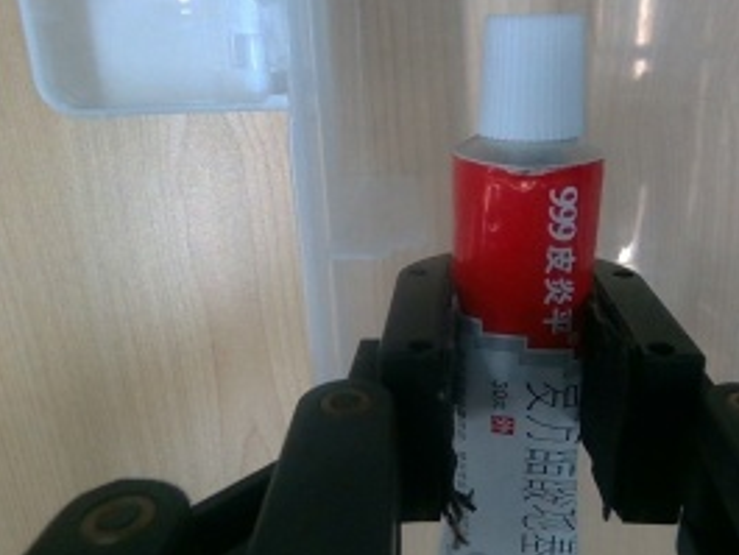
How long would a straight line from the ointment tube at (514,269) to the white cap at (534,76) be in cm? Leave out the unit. 2.7
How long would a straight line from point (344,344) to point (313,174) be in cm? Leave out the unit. 6.4
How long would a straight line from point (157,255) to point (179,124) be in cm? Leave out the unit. 4.7
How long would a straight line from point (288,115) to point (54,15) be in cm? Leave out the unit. 7.5
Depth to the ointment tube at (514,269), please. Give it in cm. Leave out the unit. 8.4
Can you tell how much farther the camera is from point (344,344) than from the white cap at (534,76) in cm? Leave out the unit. 15.1
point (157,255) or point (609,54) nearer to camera point (609,54)
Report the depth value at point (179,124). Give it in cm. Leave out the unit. 20.9
